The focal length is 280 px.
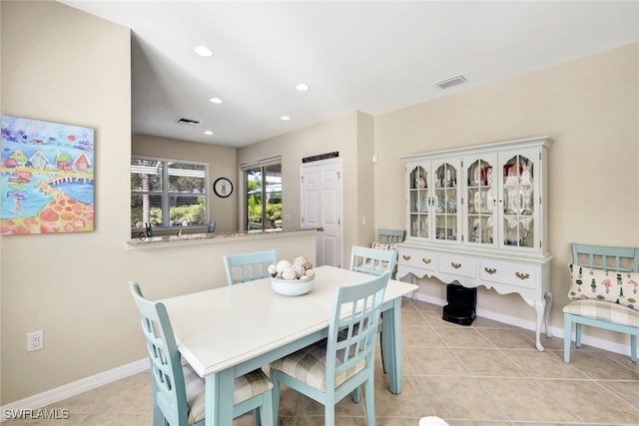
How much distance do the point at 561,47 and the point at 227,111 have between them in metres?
3.80

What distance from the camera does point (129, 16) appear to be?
2.06m

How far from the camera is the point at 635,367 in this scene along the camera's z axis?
224 cm

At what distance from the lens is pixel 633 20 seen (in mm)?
2123

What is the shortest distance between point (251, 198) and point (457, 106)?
4.54 m

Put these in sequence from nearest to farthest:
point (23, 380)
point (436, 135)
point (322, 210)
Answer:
1. point (23, 380)
2. point (436, 135)
3. point (322, 210)

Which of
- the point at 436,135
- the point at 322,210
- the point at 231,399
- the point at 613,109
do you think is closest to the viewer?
the point at 231,399

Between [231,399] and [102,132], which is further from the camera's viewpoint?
[102,132]

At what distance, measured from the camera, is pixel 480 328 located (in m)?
2.97

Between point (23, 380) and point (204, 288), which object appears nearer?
point (23, 380)

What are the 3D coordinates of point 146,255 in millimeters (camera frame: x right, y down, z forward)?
(-1375, 341, 2252)

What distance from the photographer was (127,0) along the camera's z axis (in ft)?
6.23

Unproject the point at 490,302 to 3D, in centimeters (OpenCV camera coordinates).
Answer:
(195, 103, 324)

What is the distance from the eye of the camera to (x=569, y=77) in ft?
8.82

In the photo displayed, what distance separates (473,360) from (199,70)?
3.69 metres

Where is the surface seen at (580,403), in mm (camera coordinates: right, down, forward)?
(1699, 1241, 1846)

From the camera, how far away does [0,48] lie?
1727mm

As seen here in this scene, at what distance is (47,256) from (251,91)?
2.51m

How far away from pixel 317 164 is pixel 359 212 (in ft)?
3.74

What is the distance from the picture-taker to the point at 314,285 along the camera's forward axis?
1.94m

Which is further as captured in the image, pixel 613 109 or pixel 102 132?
pixel 613 109

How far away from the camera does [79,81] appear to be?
1.99 m

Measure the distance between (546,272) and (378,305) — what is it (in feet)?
7.09
